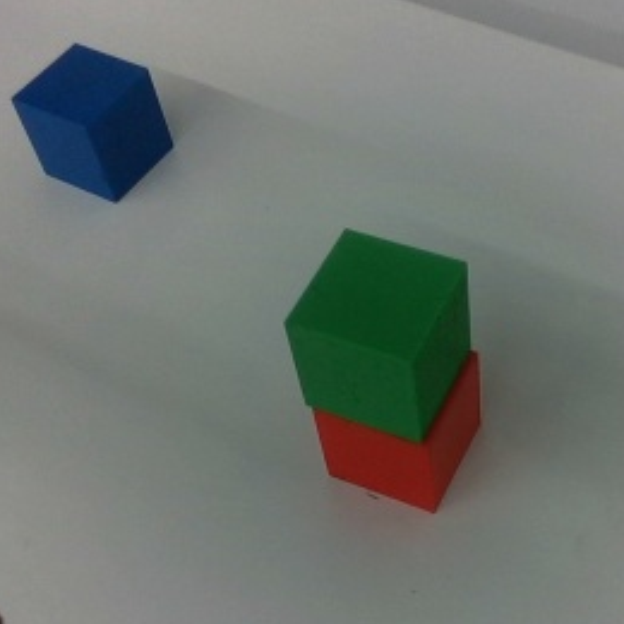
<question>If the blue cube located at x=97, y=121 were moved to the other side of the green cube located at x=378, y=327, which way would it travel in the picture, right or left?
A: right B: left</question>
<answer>A</answer>
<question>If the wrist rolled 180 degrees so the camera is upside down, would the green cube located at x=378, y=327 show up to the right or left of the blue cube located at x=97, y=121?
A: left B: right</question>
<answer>A</answer>
